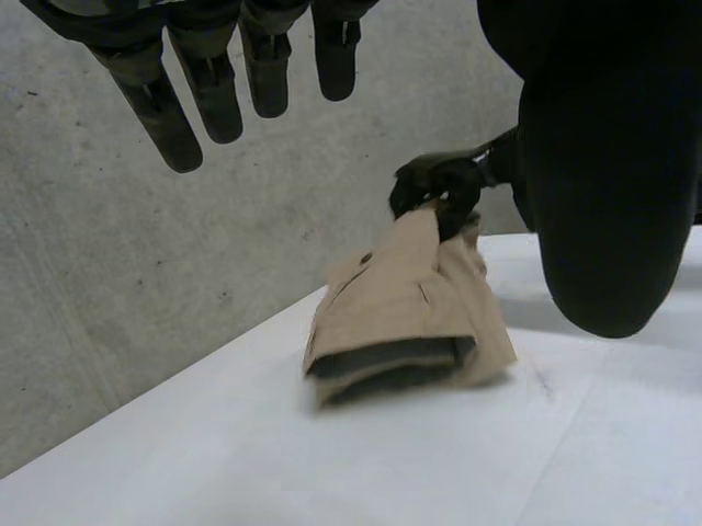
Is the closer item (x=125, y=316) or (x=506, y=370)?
(x=506, y=370)

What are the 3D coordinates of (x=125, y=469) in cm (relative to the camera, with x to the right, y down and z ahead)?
(-24.3, 21.8, 45.7)

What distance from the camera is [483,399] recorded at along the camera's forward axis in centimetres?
39.1

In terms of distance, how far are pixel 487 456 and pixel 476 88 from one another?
1.183 m

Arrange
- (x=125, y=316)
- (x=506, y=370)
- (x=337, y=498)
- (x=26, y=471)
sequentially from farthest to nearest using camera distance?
1. (x=125, y=316)
2. (x=26, y=471)
3. (x=506, y=370)
4. (x=337, y=498)

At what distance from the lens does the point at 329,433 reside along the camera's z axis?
0.408 m

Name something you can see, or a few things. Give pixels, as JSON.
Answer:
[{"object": "shorts", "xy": [399, 312]}]

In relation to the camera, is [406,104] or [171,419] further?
[406,104]

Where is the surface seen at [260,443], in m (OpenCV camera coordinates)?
(-0.091, 0.176, 0.426)

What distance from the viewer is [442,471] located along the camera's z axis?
325mm

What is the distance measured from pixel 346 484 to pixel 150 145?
1.796ft

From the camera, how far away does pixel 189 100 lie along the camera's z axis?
0.671m

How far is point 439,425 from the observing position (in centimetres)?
37.4

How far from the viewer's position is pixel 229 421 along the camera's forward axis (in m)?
0.483

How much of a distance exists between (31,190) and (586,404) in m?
0.658

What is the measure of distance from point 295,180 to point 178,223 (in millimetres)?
244

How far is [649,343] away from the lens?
1.297 feet

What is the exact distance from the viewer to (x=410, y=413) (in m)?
0.401
